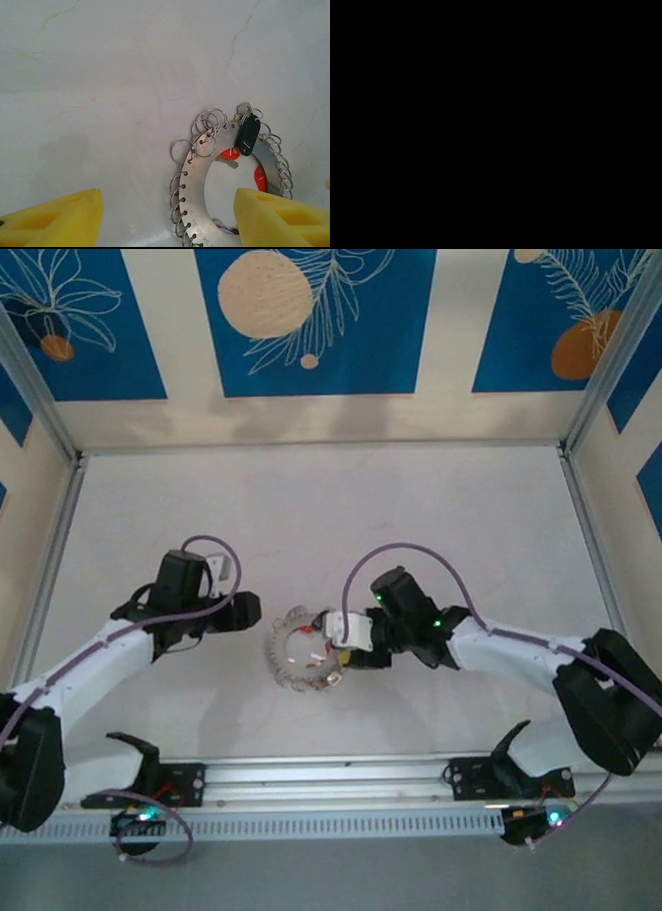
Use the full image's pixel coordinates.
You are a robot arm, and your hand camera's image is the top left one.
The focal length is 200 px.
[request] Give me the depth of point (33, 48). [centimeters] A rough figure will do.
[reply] 15 centimeters from the camera.
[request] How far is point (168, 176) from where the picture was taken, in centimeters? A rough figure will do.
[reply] I'd say 18 centimeters.
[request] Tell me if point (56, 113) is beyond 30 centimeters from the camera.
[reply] no
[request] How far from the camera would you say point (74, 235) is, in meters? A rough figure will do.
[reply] Point (74, 235) sits about 0.07 meters away.
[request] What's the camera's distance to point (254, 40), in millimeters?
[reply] 251 millimeters.
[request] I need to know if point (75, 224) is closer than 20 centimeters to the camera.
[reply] yes
